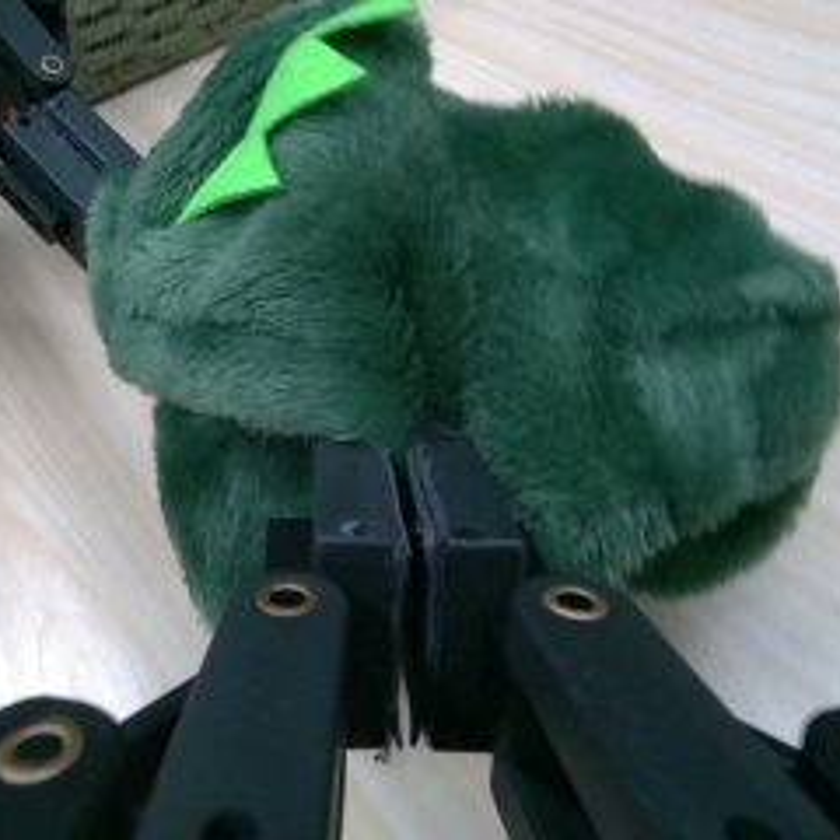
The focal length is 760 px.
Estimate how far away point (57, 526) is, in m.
0.201
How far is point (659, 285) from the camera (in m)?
0.119
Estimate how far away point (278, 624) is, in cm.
6.6
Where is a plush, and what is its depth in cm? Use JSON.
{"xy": [400, 260], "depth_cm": 9.5}
